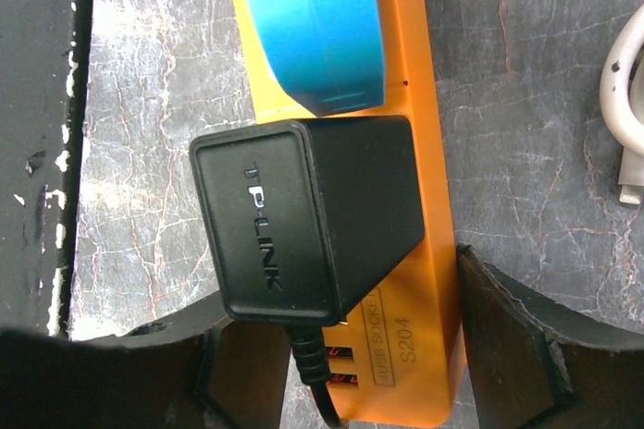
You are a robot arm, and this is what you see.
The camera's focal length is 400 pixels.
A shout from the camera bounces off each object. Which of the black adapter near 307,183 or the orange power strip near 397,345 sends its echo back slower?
The orange power strip
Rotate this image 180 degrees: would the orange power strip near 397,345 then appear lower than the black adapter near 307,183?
No
